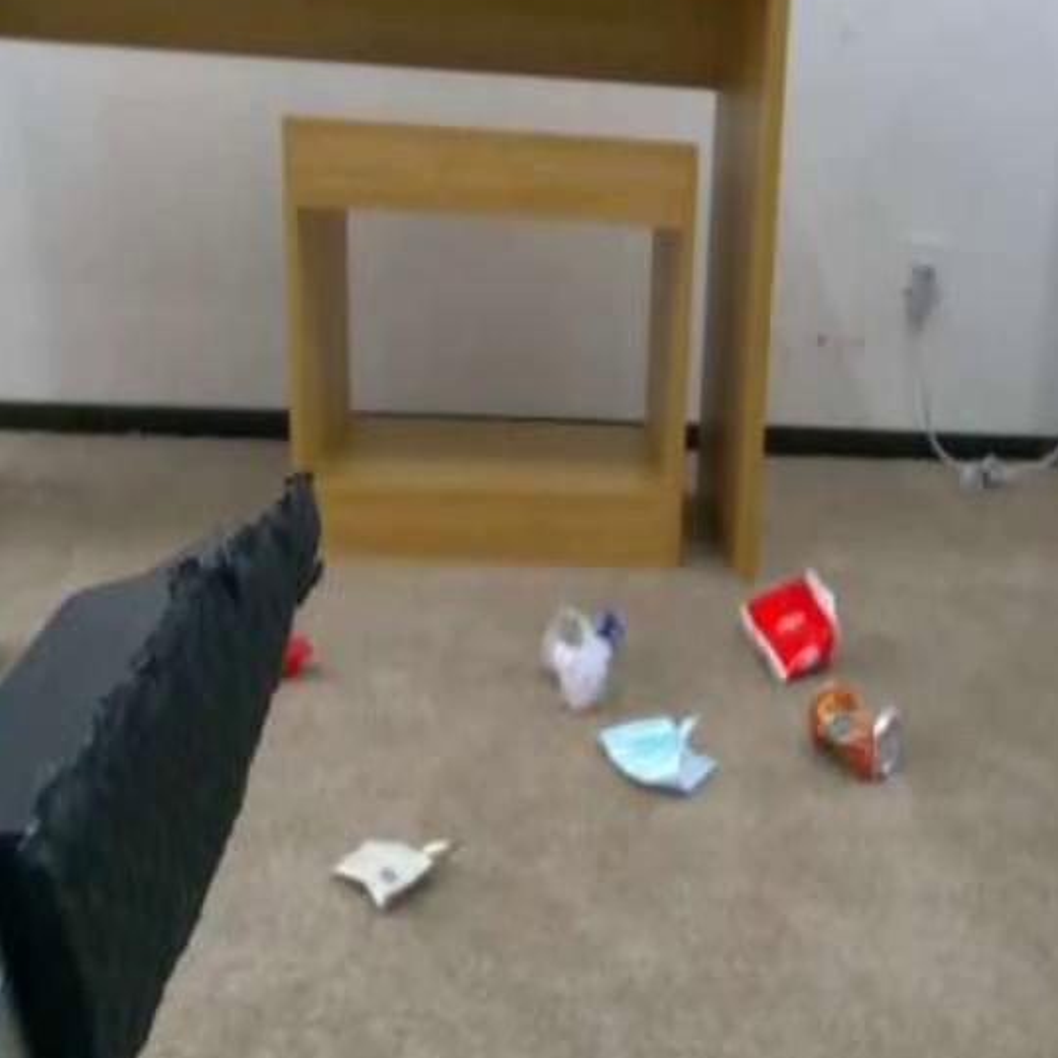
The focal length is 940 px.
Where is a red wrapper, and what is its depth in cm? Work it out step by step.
Location: (789, 621)
Endpoints: (757, 648), (835, 609)
Apparent size = sqrt((835 - 757)^2 + (648 - 609)^2) = 87 px
Actual size: about 10.6 cm
Distance = focal length * actual size / apparent size = 940 * 10.6 / 87 = 114.5 cm
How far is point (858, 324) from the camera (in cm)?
202.5
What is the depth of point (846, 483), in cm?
190.0
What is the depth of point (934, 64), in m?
1.94
